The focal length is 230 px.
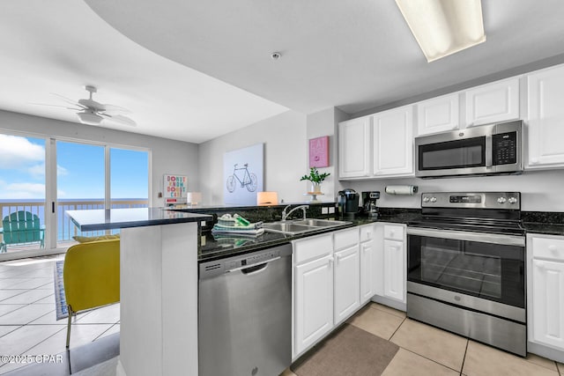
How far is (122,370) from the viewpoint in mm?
1379

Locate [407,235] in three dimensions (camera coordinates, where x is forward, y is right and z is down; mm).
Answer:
(2158, 1160, 440)

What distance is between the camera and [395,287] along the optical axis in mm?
2240

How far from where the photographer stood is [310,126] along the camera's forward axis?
128 inches

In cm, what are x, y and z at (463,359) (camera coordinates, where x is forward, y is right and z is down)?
(163, 127, 120)

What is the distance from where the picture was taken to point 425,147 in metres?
2.32

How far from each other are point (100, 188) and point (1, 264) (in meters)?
1.92

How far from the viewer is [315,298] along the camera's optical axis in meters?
1.64

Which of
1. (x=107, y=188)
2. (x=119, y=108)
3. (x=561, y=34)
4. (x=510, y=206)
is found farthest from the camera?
(x=107, y=188)

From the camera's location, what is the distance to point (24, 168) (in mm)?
4332

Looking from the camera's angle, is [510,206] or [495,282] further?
[510,206]

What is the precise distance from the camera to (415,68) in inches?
84.3

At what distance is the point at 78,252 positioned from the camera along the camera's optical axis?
1786 mm

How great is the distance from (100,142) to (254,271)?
561cm

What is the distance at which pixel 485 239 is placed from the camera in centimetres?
177

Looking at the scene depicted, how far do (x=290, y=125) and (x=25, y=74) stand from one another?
3545 millimetres

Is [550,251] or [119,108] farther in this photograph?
[119,108]

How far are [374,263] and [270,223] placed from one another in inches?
44.2

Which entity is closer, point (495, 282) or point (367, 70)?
point (495, 282)

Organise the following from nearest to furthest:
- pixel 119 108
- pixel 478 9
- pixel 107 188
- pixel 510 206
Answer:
1. pixel 478 9
2. pixel 510 206
3. pixel 119 108
4. pixel 107 188

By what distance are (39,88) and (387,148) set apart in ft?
15.2

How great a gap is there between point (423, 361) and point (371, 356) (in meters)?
0.34

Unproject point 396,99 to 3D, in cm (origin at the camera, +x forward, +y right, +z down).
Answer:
(285, 139, -108)
